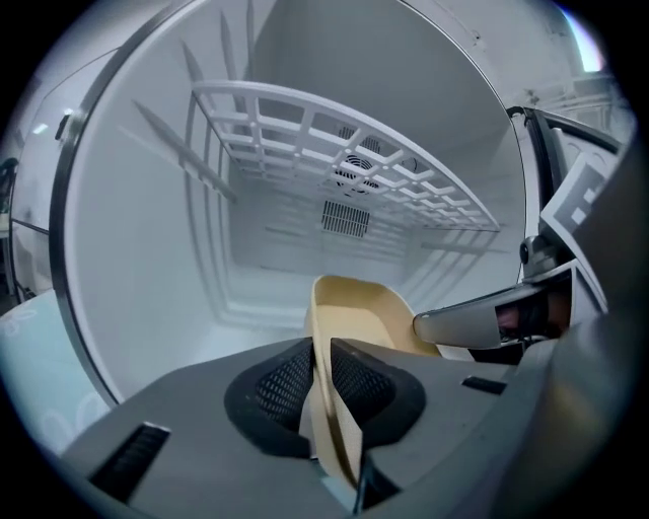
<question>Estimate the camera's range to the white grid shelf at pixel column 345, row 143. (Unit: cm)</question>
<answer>about 9.3cm</answer>
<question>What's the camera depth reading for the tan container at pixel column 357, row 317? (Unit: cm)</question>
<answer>about 16.7cm</answer>
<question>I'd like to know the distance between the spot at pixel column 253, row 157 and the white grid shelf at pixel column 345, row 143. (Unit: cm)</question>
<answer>about 9.5cm</answer>
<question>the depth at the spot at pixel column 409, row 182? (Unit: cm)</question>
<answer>about 12.4cm</answer>
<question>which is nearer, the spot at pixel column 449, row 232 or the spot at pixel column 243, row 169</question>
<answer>the spot at pixel column 243, row 169</answer>
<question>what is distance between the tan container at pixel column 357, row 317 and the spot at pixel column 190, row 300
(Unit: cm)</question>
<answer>about 16.9cm</answer>
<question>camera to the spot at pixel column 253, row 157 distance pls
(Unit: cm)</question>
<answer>about 12.8cm</answer>
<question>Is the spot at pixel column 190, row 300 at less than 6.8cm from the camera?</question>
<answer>no</answer>
